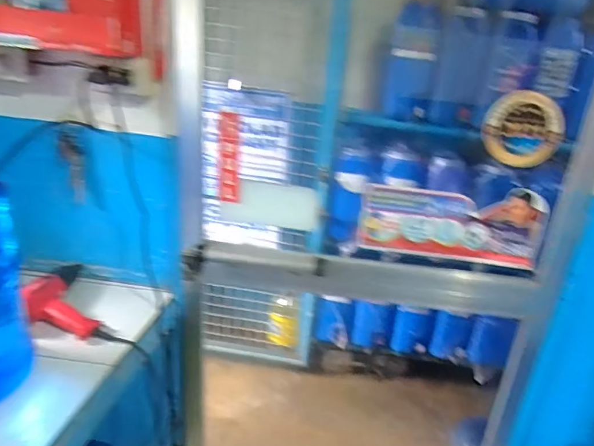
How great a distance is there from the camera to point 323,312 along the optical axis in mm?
2033

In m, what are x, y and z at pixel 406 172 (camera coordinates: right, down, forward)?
(0.451, -0.205, 1.784)

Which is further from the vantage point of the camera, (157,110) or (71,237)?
(71,237)

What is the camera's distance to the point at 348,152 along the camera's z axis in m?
1.807

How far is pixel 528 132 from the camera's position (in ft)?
2.883

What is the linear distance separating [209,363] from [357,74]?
1469mm

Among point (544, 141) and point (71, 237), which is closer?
point (544, 141)

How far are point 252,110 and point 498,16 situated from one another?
3.230 feet

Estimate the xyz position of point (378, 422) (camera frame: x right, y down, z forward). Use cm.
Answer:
(37.6, 90.6, 196.1)

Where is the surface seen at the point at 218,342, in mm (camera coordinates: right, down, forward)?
(-356, 561, 2105)

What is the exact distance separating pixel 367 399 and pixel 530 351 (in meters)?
1.148

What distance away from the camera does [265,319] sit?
2.135m

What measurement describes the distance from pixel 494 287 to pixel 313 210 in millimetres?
959

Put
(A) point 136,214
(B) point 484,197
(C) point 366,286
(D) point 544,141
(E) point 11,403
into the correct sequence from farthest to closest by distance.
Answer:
(B) point 484,197 > (C) point 366,286 > (A) point 136,214 > (D) point 544,141 > (E) point 11,403

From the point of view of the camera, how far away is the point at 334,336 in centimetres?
206.5

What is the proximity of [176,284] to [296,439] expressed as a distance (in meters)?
1.181

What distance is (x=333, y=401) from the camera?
6.719ft

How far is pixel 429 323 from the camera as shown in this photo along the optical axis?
199.0cm

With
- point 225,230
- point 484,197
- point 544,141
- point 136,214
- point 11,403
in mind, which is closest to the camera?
point 11,403

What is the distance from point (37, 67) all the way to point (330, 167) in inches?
42.23

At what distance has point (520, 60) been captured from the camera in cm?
162.5

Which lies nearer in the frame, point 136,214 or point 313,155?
point 136,214

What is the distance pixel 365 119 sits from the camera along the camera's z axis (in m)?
1.830
